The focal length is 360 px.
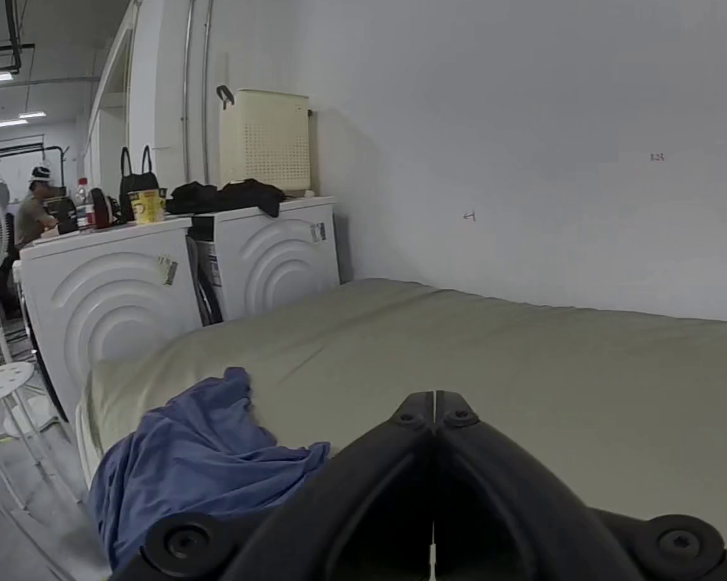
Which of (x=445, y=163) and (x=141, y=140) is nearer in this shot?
(x=445, y=163)

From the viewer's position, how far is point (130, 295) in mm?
969

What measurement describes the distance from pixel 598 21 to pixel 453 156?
27.54 inches

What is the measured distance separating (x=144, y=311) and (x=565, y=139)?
1.41 metres

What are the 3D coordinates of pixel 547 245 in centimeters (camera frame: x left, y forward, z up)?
(-59.3, 105.3, 13.7)

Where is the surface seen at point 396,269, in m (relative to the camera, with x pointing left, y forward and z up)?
(-0.140, 1.547, 0.088)

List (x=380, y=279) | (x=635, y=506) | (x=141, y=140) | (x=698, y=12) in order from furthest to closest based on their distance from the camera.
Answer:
(x=141, y=140) → (x=380, y=279) → (x=698, y=12) → (x=635, y=506)

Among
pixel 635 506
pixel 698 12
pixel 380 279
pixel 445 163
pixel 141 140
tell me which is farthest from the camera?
pixel 141 140

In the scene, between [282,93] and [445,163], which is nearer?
[445,163]

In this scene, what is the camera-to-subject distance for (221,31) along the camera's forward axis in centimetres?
172.9

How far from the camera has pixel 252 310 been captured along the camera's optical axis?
1.30 meters

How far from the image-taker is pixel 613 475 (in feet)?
1.21

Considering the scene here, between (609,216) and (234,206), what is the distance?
4.109 ft

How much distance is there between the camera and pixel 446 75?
3.698 ft

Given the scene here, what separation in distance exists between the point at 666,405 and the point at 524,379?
0.930 feet

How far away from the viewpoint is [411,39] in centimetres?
117.9

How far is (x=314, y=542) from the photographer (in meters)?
0.06

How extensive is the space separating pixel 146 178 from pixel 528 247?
1465mm

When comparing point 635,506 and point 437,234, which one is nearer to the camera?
point 635,506

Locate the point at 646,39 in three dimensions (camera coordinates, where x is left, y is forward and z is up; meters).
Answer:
(-0.788, 0.627, 0.718)

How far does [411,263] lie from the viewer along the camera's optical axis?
147.8 centimetres

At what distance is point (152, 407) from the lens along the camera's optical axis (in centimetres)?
66.2

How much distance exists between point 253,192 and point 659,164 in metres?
1.37
